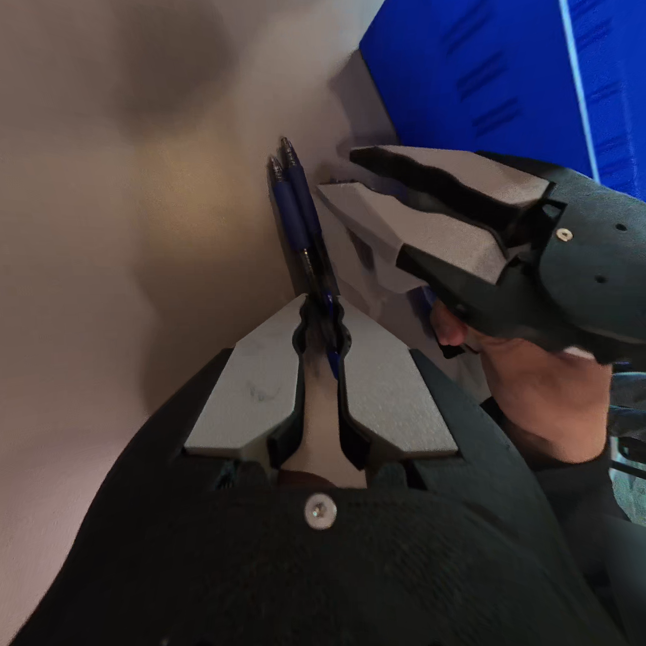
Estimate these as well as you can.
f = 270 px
The range from the camera to the spot at pixel <470, 354> is 0.272 m.
Of the two, the spot at pixel <440, 227> and the blue plastic bin at <489, 87>, the farther is the blue plastic bin at <489, 87>.
Between the blue plastic bin at <489, 87> and the spot at pixel <129, 340>, the distance is 0.227 m.
A string stretched from the spot at pixel <440, 227> to the spot at pixel <124, 144> would measure 0.146 m.
In this image, the depth of the spot at pixel <124, 144> is roughly 0.121 m.
Measured from the camera, the spot at pixel <28, 484> is 0.107 m away.
The depth of the spot at pixel <446, 223> is 0.122 m.
The z-distance from the camera to the spot at pixel <528, 267> is 0.114 m.
